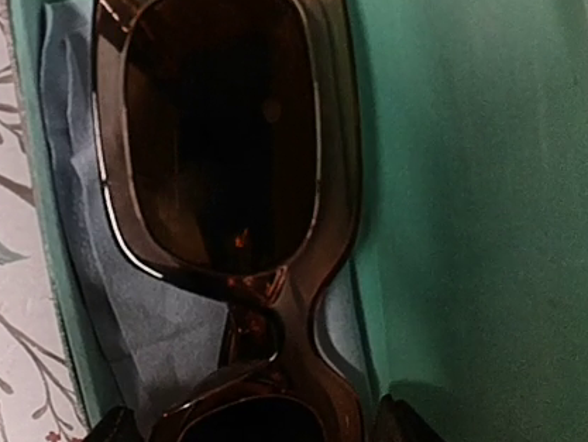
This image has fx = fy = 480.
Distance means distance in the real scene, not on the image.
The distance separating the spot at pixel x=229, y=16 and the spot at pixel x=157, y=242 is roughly 40 mm.
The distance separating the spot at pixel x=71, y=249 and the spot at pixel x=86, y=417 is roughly 44 mm.
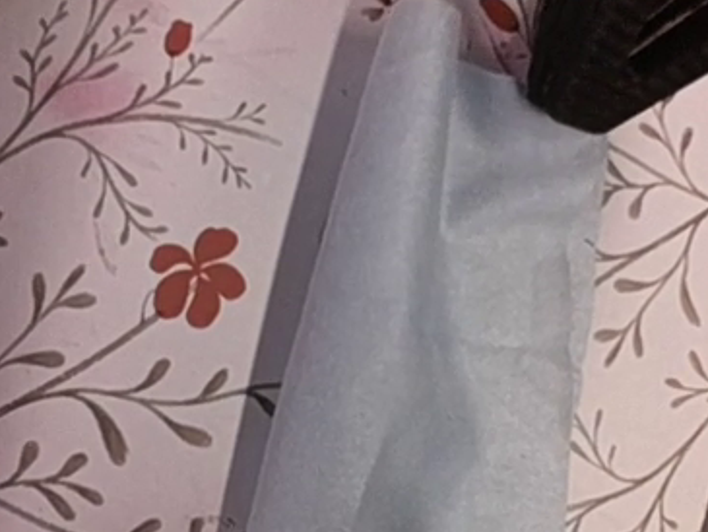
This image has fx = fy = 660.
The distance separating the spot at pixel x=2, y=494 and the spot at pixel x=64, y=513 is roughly 12 mm.
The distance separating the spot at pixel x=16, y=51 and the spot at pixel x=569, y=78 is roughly 106 mm.
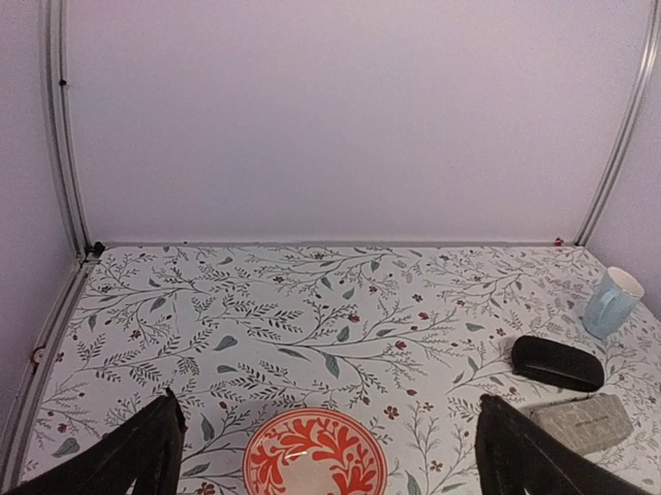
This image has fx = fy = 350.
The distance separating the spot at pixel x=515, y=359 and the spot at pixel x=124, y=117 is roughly 656 mm.
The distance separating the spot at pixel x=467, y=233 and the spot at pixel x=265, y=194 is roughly 429 mm.
